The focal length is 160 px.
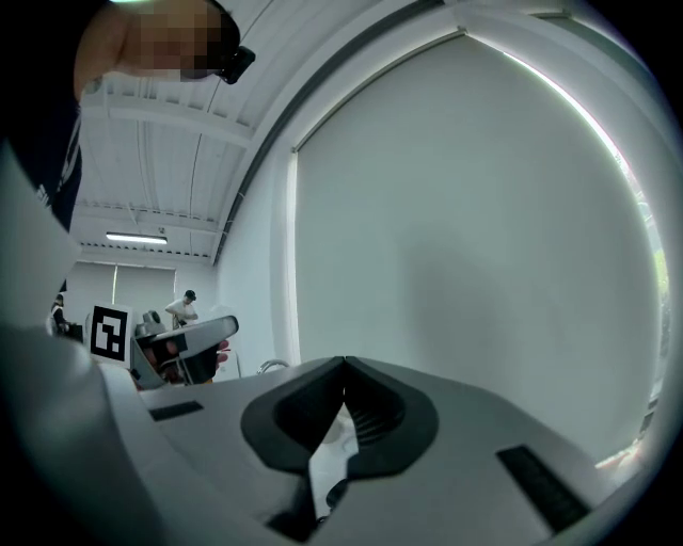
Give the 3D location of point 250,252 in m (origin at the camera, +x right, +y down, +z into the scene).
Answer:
(-0.758, -0.177, 1.205)

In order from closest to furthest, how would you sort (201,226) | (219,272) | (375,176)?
(375,176)
(201,226)
(219,272)

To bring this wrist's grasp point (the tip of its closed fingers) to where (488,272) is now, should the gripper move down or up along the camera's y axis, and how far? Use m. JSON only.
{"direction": "up", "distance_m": 0.057}

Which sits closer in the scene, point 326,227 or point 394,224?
point 394,224

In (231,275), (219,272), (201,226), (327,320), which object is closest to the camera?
(327,320)

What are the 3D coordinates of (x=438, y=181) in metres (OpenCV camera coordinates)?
(0.324, -0.314, 0.459)

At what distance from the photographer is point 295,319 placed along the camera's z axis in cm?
89.3

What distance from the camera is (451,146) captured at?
41.9 centimetres

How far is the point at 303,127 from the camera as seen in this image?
1032 mm

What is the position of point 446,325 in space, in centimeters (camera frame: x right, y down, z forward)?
(30.4, 15.3, 41.4)

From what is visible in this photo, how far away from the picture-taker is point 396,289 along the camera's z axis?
0.535 m

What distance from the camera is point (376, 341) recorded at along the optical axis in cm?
56.2

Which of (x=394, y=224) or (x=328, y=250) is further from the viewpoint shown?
(x=328, y=250)

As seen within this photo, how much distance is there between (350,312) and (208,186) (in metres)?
2.480

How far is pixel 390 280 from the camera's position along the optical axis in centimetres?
55.4

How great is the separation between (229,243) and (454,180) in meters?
2.733

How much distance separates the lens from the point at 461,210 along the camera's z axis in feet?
1.344

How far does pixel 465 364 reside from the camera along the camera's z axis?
1.174 ft

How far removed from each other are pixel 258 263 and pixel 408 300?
95.1cm

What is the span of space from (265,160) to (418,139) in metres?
1.503

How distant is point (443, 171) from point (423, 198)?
126mm

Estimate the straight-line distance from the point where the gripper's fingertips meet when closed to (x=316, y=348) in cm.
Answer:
76.5

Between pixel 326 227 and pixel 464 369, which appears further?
pixel 326 227

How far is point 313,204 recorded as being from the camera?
92.7 cm

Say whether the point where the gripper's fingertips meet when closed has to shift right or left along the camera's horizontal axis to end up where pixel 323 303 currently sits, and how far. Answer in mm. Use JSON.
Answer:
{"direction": "left", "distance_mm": 87}

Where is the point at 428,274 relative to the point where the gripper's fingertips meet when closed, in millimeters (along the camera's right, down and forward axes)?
(273, -50, 362)

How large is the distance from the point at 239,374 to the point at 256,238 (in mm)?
1438
